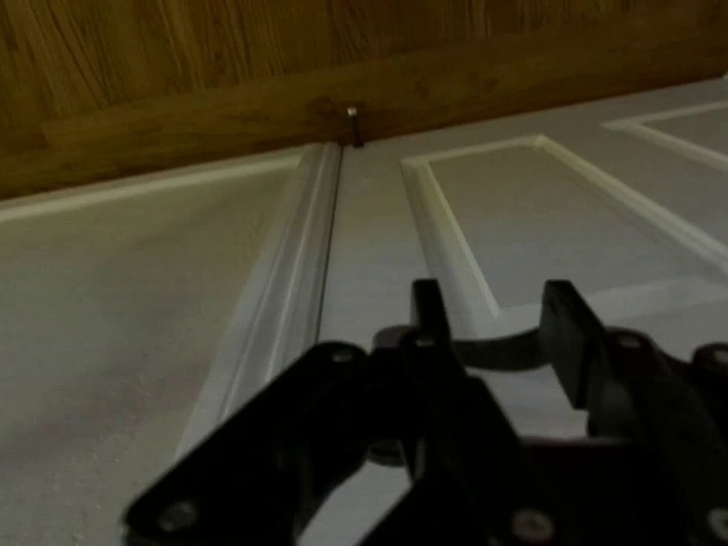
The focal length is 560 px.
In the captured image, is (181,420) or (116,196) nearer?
(181,420)

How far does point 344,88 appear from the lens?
3.779 feet

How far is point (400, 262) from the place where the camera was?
58.3 centimetres

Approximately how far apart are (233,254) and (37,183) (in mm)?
784

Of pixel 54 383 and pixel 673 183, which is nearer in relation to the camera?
pixel 54 383

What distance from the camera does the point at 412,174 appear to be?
34.82 inches

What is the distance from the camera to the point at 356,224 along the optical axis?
28.06 inches

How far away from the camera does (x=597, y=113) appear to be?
1.042 m

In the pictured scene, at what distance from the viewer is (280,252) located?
624 mm

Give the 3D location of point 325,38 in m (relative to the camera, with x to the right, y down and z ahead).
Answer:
(-0.075, -0.467, 1.113)

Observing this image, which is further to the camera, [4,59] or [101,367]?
[4,59]

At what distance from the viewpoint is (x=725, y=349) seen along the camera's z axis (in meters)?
0.121

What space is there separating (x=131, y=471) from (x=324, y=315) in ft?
0.677

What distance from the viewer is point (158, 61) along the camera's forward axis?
1130 mm

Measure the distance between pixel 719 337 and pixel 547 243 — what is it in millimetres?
214

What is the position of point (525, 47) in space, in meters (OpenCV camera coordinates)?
(0.330, -0.462, 1.123)

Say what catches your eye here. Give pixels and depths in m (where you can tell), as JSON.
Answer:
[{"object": "door", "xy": [573, 220], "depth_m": 0.595}, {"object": "handle", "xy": [503, 355]}]

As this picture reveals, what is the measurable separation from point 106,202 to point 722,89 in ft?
3.929
